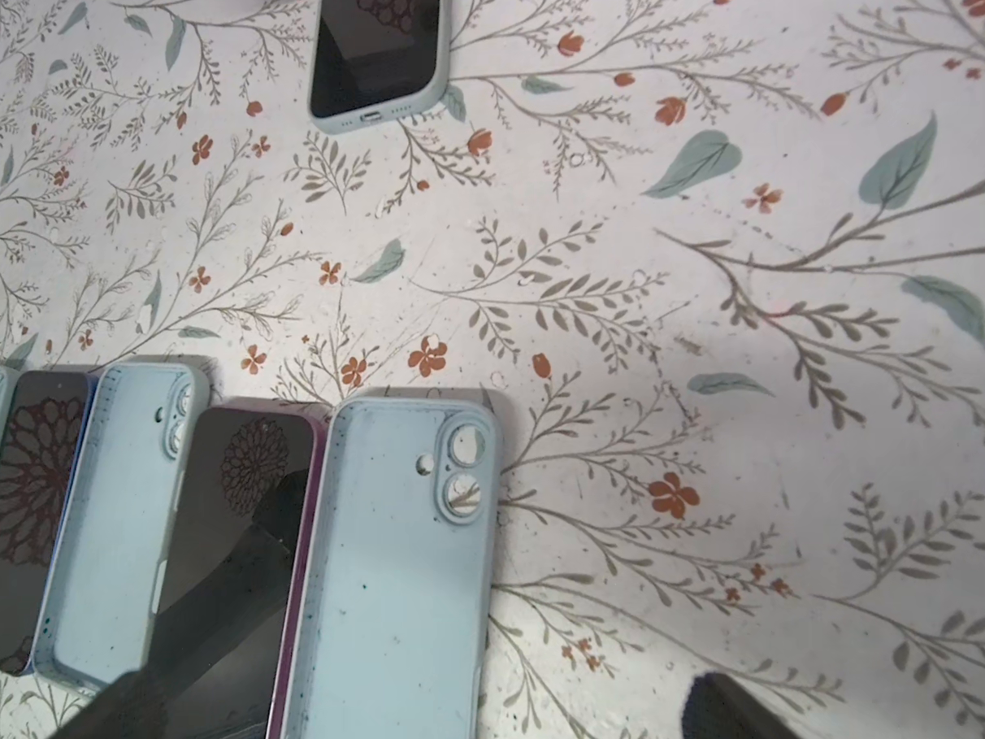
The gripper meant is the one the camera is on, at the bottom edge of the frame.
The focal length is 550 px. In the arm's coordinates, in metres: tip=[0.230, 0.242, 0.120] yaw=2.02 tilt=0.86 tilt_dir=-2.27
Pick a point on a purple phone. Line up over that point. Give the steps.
Purple phone: pixel (224, 628)
Spot straight below the gripper: (556, 639)
Gap right in the image ≈ -0.138 m
Gap up in the image ≈ -0.001 m
Image right, in the arm's axes = (cos(yaw), sin(yaw)) = (cos(2.02), sin(2.02)) = (-0.434, 0.901)
Image up, in the arm's axes = (-sin(yaw), cos(yaw)) = (-0.901, -0.434)
Move = gap right × image right + gap up × image up = -0.138 × (-0.434, 0.901) + (-0.001) × (-0.901, -0.434) = (0.061, -0.124) m
Goal = tip + move = (0.230, 0.242) + (0.061, -0.124) = (0.291, 0.118) m
Length of the move = √(0.061² + (-0.124)²) = 0.138 m
Lined up already (within 0.02 m)? 0.138 ≥ 0.02, so no
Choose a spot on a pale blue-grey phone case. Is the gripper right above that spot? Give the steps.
Pale blue-grey phone case: pixel (110, 558)
Spot straight below the gripper: (556, 639)
Gap right in the image ≈ -0.219 m
Gap up in the image ≈ 0.027 m
Image right, in the arm's axes = (cos(yaw), sin(yaw)) = (cos(2.02), sin(2.02)) = (-0.434, 0.901)
Image up, in the arm's axes = (-sin(yaw), cos(yaw)) = (-0.901, -0.434)
Move = gap right × image right + gap up × image up = -0.219 × (-0.434, 0.901) + 0.027 × (-0.901, -0.434) = (0.071, -0.209) m
Goal = tip + move = (0.230, 0.242) + (0.071, -0.209) = (0.301, 0.033) m
Length of the move = √(0.071² + (-0.209)²) = 0.221 m
Lined up (within 0.02 m)? 0.221 ≥ 0.02, so no
